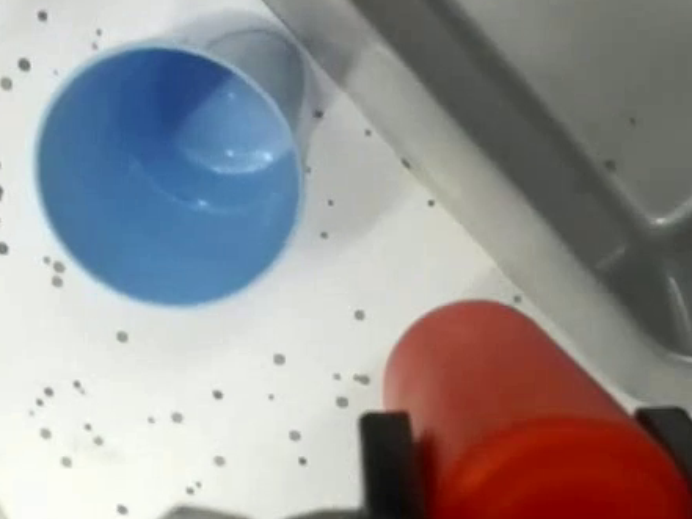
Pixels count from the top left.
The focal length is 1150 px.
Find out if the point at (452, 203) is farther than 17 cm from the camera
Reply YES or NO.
YES
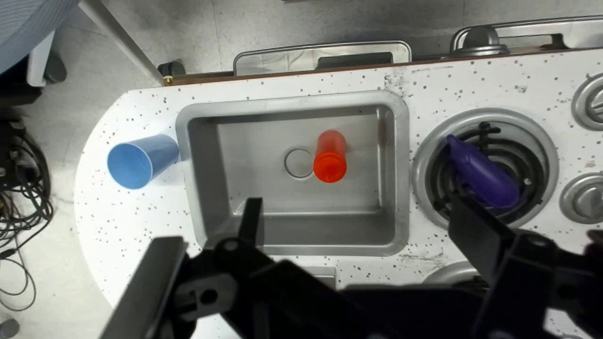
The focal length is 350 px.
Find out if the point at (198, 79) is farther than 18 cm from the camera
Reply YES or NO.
YES
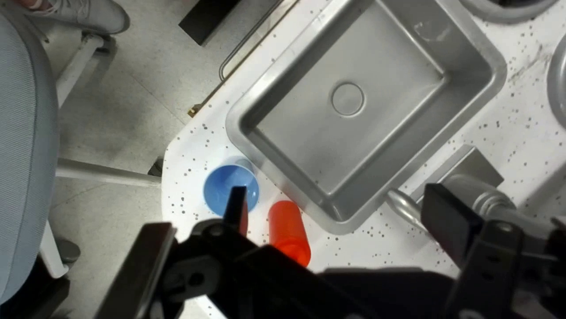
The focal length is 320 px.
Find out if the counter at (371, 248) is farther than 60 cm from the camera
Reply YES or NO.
NO
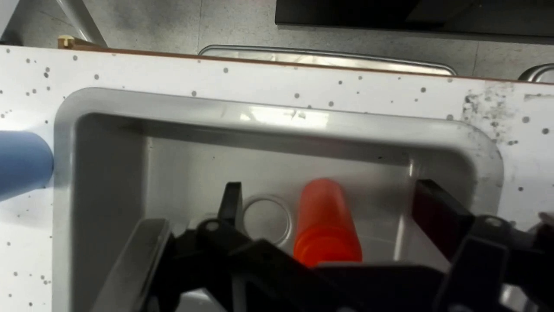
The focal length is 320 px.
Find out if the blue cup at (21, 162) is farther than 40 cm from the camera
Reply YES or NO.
NO
